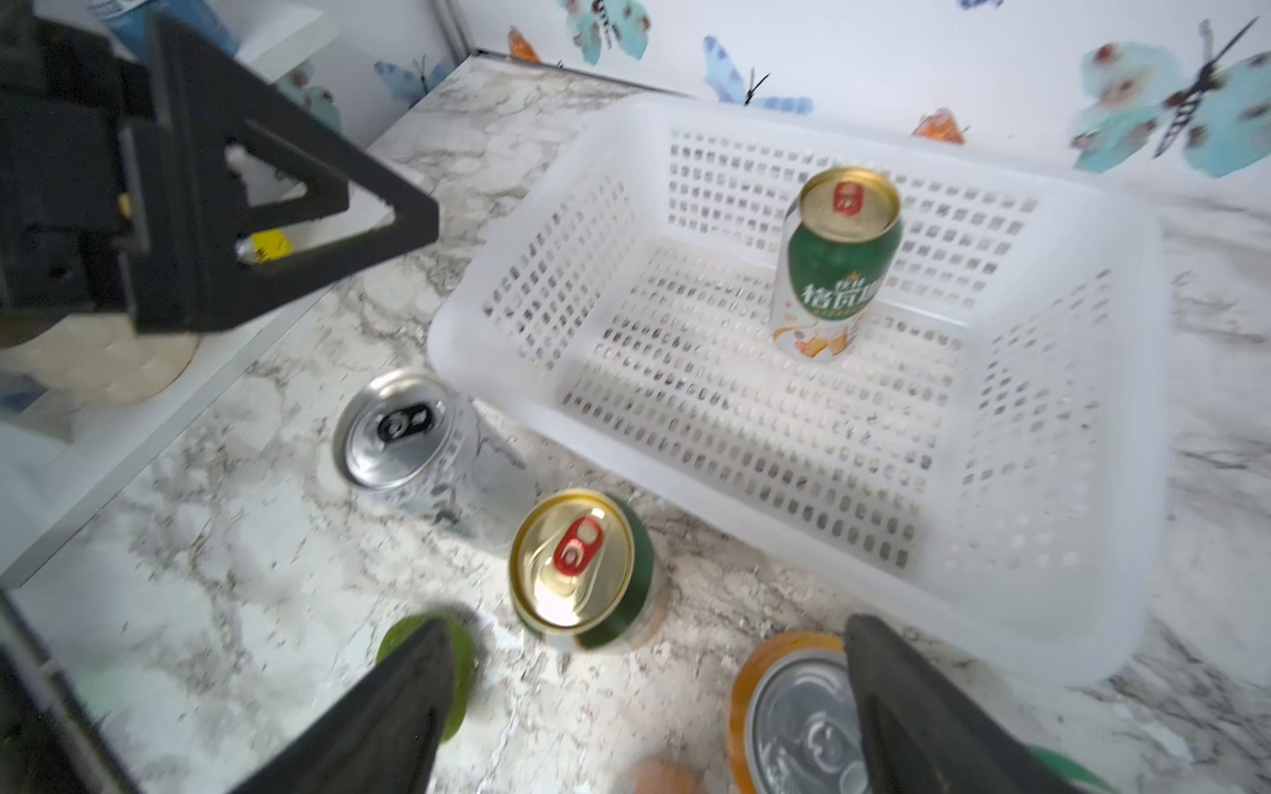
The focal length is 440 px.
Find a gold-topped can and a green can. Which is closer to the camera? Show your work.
Gold-topped can: pixel (589, 580), depth ~ 17.9 cm
Green can: pixel (841, 229), depth ~ 23.9 cm
Comparison: 17.9 < 23.9
Closer: gold-topped can
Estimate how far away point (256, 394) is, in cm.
39.2
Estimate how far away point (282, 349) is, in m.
0.412
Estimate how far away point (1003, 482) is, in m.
0.239
